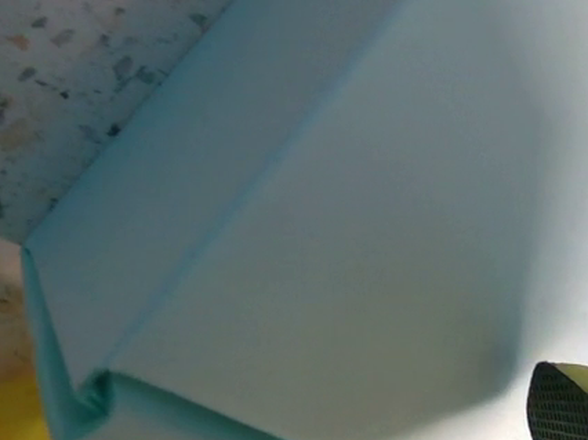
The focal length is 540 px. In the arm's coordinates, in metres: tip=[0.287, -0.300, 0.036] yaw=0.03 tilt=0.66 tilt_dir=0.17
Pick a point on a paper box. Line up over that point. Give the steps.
Paper box: pixel (434, 166)
Where the gripper would land: (330, 389)
Offset right in the image ~ 0.007 m
Offset up in the image ~ 0.043 m
Image right, in the arm's axes = (cos(yaw), sin(yaw)) = (cos(0.03), sin(0.03)) = (1.000, 0.030)
Image up, in the arm's axes = (-sin(yaw), cos(yaw)) = (-0.030, 1.000)
Move = offset right * image right + offset up * image up = 0.007 * (1.000, 0.030) + 0.043 * (-0.030, 1.000) = (0.006, 0.043) m
Goal = tip + move = (0.287, -0.300) + (0.006, 0.043) = (0.293, -0.257) m
Distance to move = sqrt(0.006**2 + 0.043**2) = 0.043 m
Lined up before the move (within 0.02 m)? 0.043 >= 0.02, so no
